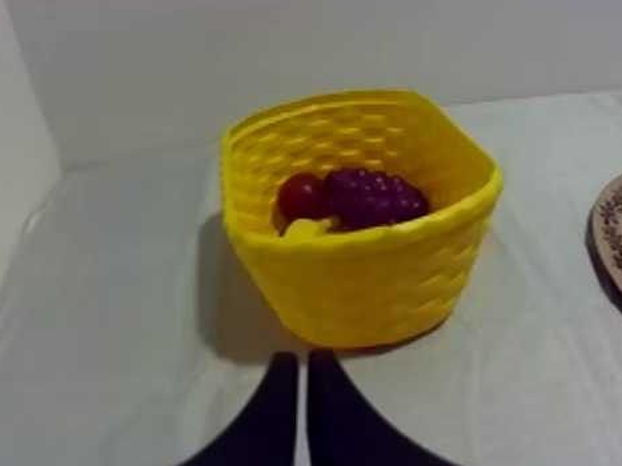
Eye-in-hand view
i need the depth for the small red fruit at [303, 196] 472 millimeters or so.
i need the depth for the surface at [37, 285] 493 millimeters or so.
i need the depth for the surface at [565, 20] 618 millimeters or so.
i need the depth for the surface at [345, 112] 483 millimeters or so.
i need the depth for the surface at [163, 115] 680 millimeters or so.
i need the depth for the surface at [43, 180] 646 millimeters or so.
